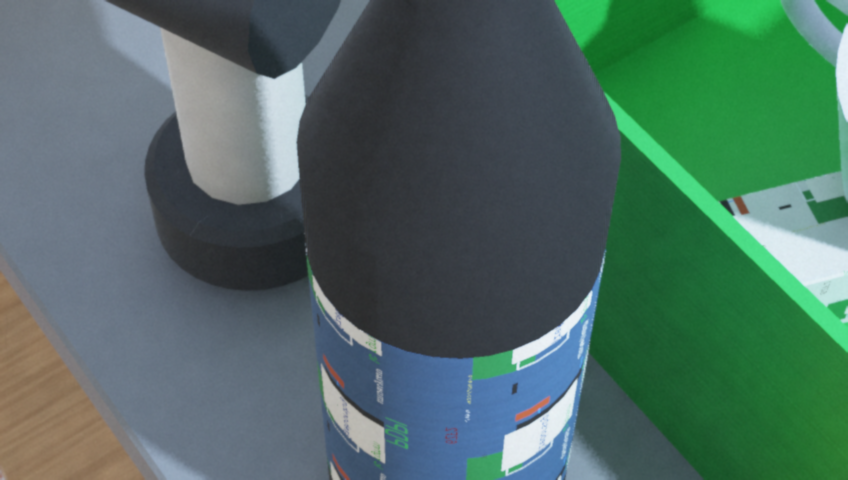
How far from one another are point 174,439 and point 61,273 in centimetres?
8.3

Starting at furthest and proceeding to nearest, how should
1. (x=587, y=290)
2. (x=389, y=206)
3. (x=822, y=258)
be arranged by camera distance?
(x=822, y=258)
(x=587, y=290)
(x=389, y=206)

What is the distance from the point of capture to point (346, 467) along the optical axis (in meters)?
0.446

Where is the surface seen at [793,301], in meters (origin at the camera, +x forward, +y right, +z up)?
(0.415, 0.099, -0.017)

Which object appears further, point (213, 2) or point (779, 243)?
point (779, 243)

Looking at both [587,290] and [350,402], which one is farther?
[350,402]

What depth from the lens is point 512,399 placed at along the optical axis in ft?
1.279

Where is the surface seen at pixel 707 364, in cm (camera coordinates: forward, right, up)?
(47.4, 8.7, -3.8)

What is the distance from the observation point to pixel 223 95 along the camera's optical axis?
1.613ft

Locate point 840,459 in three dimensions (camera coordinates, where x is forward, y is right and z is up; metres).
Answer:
(0.435, 0.117, -0.062)

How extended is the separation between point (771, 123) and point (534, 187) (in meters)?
0.294

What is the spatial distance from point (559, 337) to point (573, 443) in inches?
6.04

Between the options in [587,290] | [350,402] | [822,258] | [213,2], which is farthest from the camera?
[822,258]

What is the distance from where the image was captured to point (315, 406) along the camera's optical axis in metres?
0.532

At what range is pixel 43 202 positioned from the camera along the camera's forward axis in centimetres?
58.2

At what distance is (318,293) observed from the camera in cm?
38.4

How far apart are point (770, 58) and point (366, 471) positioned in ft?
0.921

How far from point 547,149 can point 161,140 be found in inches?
10.08

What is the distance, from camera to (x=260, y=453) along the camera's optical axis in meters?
0.521

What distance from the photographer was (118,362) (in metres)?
0.542

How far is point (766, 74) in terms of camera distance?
2.025 feet

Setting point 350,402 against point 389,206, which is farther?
point 350,402

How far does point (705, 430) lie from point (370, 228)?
0.198m
